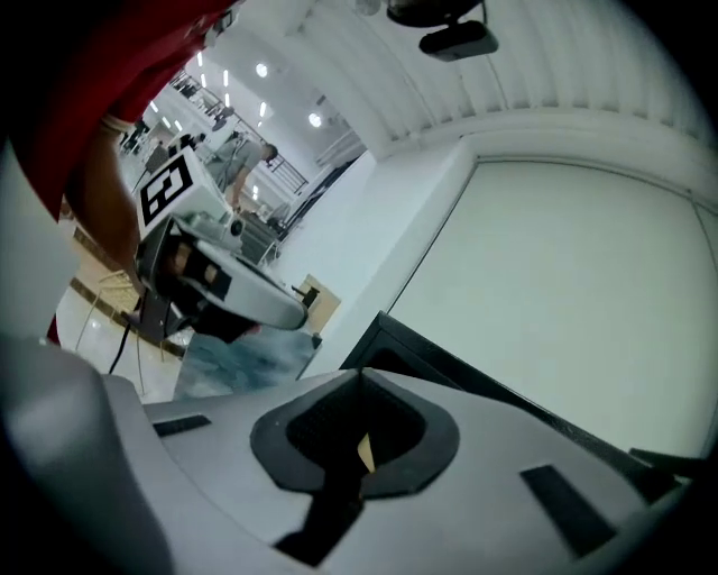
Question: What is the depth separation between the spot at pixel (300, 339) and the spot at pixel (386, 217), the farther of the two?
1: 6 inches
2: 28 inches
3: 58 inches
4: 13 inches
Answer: 4

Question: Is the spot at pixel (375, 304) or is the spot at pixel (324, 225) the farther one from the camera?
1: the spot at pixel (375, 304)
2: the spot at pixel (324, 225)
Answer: 2

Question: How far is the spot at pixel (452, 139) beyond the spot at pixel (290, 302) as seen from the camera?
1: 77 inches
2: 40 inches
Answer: 2

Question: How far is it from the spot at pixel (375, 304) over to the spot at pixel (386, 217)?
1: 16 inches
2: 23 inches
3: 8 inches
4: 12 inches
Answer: 2

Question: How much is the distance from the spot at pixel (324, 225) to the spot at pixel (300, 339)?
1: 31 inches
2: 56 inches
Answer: 2

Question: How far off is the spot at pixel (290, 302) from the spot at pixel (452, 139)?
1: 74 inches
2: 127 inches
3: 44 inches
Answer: 1

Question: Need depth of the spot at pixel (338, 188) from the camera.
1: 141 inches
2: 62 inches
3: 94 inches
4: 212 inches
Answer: 3

